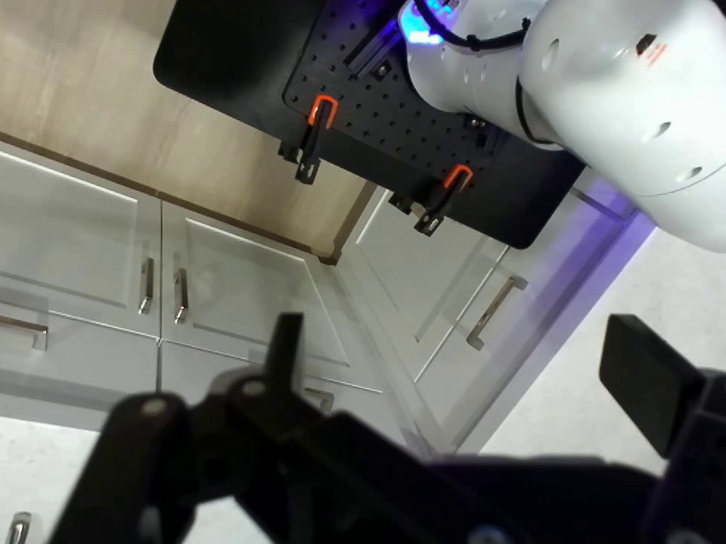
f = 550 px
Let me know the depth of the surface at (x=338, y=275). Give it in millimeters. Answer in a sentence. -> The surface at (x=338, y=275) sits 1560 mm from the camera.
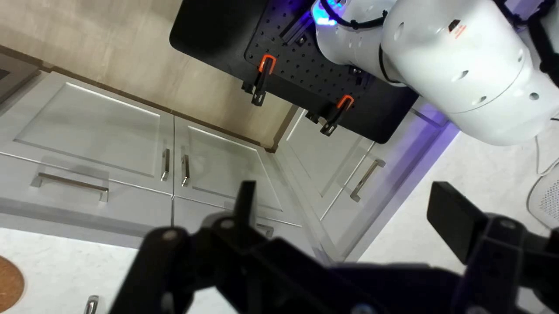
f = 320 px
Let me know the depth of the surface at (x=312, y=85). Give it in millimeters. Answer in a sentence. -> The surface at (x=312, y=85) sits 728 mm from the camera.
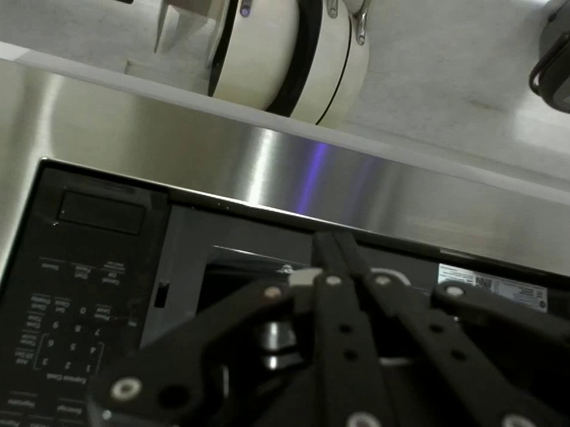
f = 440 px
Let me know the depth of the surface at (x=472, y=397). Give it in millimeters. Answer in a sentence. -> The surface at (x=472, y=397) sits 78 mm from the camera.
